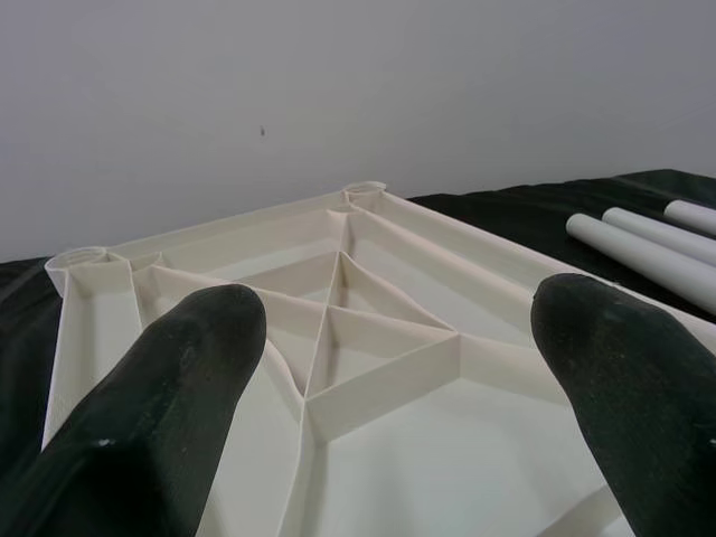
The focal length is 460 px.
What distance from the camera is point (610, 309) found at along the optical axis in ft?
0.252

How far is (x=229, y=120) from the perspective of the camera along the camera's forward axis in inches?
21.39

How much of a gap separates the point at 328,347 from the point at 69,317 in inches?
7.98

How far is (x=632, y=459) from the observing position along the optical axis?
69 millimetres

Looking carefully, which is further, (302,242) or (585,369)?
(302,242)

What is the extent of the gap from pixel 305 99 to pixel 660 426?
551 mm

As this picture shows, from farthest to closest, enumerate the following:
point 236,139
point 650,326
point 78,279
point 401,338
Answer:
point 236,139 → point 78,279 → point 401,338 → point 650,326

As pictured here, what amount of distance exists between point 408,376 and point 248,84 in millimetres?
419

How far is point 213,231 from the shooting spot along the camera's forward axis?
18.26 inches

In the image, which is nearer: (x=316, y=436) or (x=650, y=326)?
(x=650, y=326)

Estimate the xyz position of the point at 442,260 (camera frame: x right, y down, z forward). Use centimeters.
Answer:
(6.7, -0.6, 38.2)

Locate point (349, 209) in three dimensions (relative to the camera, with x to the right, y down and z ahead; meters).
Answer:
(-0.015, -0.066, 0.515)

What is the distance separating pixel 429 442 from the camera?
232 mm

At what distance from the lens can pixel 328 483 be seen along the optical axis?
0.709 ft

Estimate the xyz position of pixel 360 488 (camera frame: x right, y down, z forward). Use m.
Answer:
(-0.001, 0.104, 0.211)

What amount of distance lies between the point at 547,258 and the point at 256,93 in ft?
1.267

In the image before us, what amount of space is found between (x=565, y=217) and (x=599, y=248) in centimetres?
9.6

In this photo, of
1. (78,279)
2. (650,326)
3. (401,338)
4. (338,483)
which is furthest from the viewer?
(78,279)

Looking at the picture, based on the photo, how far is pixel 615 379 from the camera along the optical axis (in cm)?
7.3

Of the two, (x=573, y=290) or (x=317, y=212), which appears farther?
(x=317, y=212)

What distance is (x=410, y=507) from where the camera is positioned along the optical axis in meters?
0.198

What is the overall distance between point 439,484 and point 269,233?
33.3 centimetres

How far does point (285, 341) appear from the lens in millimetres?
311
